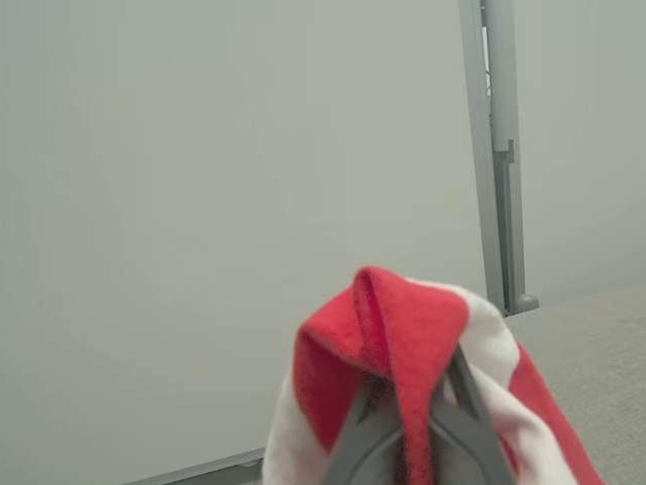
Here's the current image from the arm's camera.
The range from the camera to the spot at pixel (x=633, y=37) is 692 mm.
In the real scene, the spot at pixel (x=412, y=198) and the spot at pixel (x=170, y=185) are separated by 339 mm, point to point.
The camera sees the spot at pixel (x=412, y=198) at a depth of 759 mm.
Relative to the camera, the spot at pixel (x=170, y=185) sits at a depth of 731 mm.
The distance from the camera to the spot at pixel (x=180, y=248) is 757 mm.
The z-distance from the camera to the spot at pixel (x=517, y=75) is 717 mm.
